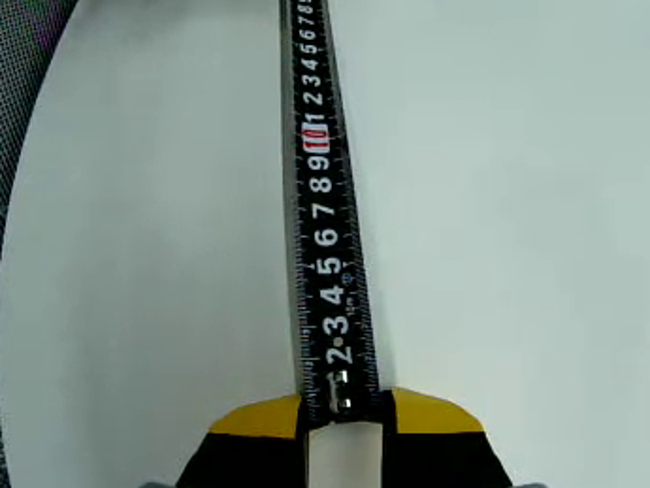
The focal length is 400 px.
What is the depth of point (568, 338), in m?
0.127
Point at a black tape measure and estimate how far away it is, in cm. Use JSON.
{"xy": [336, 353], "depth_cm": 11.0}
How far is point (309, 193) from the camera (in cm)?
13.2
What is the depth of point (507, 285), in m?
0.136
